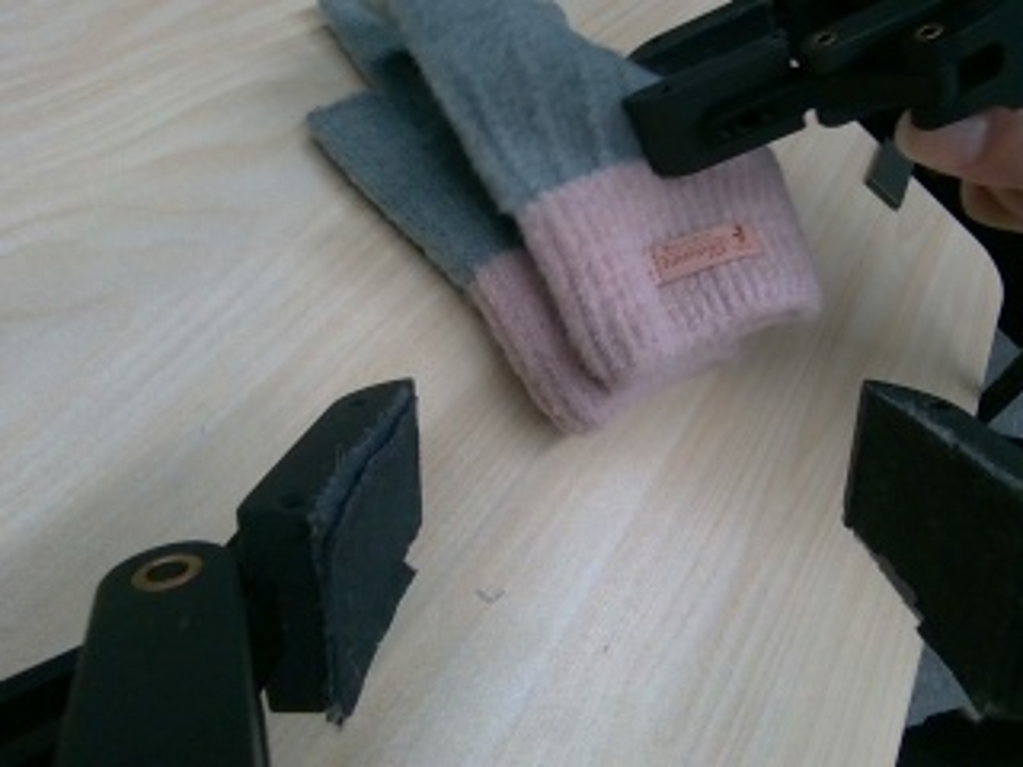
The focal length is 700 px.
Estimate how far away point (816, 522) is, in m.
0.222
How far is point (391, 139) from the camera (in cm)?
19.4
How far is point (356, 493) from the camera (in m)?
0.075
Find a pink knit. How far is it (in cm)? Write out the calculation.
Position in the image: (647, 327)
Opposite edges: (635, 163), (711, 353)
Apparent size = √((711 − 635)² + (353 − 163)²) = 205 px
Actual size ≈ 5.3 cm
Depth = focal length × actual size / apparent size = 700 × 5.3 / 205 = 18.1 cm
